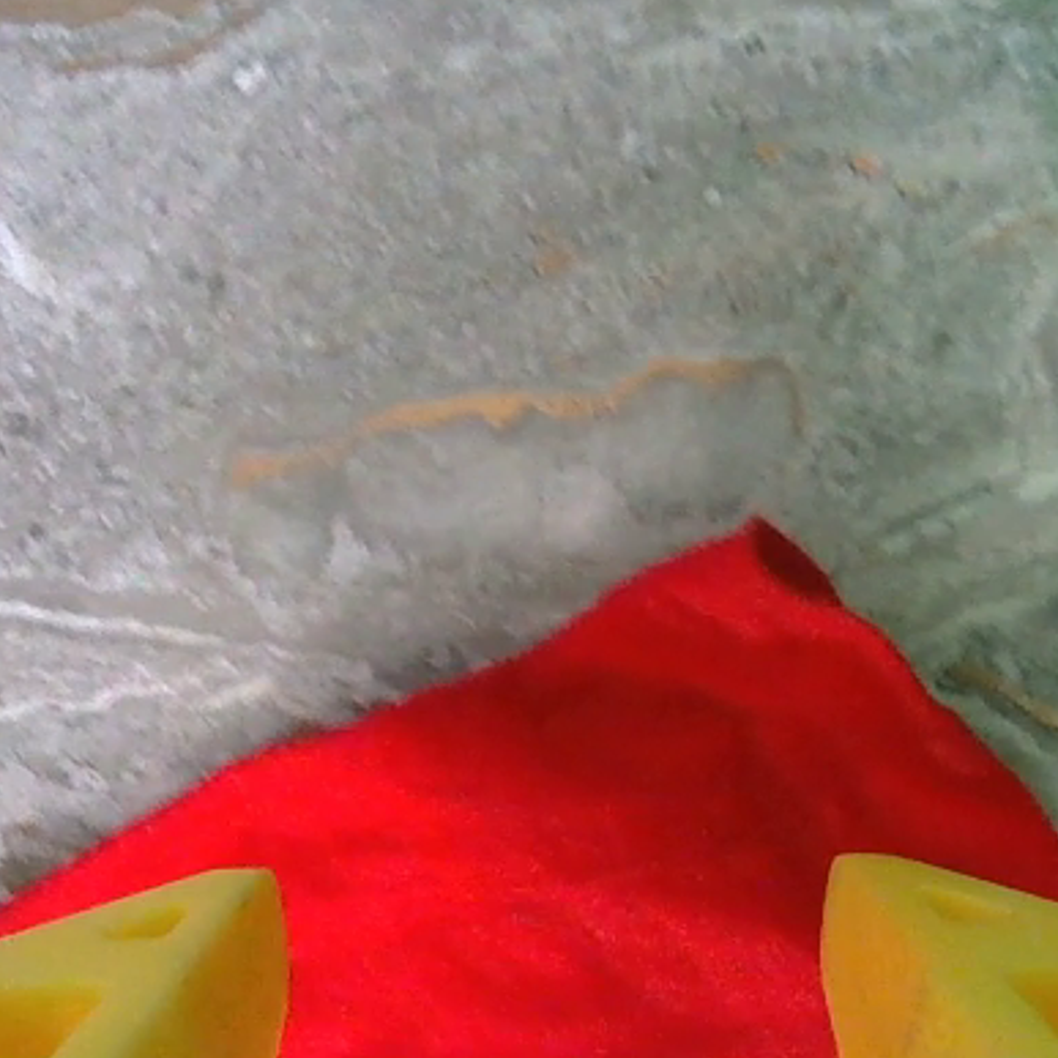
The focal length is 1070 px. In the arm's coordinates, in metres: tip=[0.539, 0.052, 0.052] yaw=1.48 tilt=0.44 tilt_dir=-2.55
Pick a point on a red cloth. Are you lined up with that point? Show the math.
Red cloth: at (553, 865)
Going straight down, the gripper lands at: (616, 810)
Error right in the picture ≈ -0.007 m
Error up in the picture ≈ -0.007 m
Picture right, in the arm's axes = (cos(yaw), sin(yaw)) = (cos(1.48), sin(1.48)) = (0.091, 0.996)
Picture up, in the arm's axes = (-sin(yaw), cos(yaw)) = (-0.996, 0.091)
Move = error right × picture right + error up × picture up = -0.007 × (0.091, 0.996) + (-0.007) × (-0.996, 0.091) = (0.006, -0.008) m
New position = tip + move = (0.539, 0.052) + (0.006, -0.008) = (0.545, 0.044) m
Distance to move = √(0.006² + (-0.008)²) = 0.010 m
Lined up (within 0.02 m)? 0.010 < 0.02, so yes
